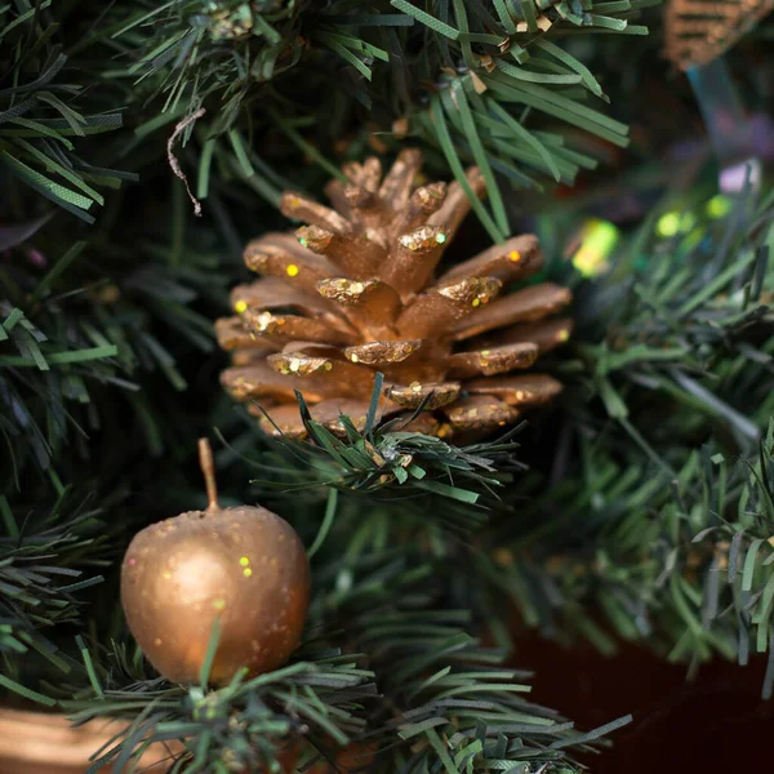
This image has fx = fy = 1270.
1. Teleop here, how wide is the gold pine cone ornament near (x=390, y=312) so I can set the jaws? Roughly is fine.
Approx. 6 centimeters
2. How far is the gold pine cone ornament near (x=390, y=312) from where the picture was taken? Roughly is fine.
Approx. 21 centimeters
